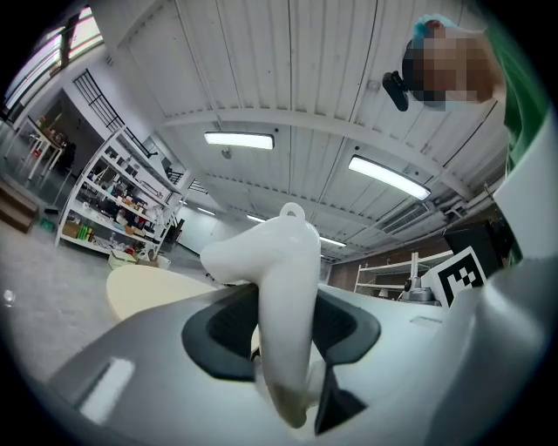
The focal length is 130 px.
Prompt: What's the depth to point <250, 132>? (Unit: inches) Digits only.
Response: 58.4

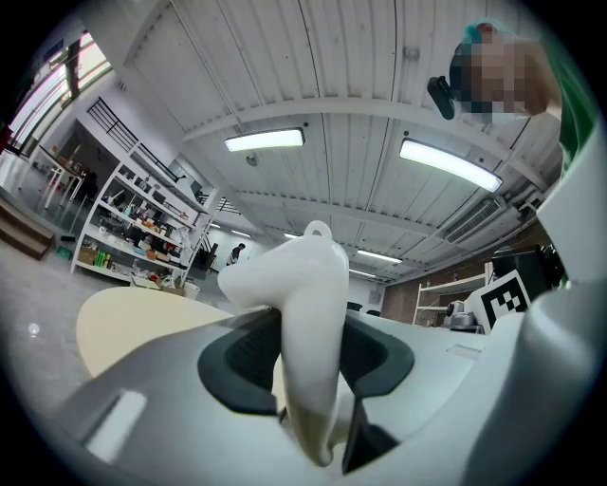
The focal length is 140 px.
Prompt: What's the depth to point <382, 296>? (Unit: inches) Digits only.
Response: 219.3

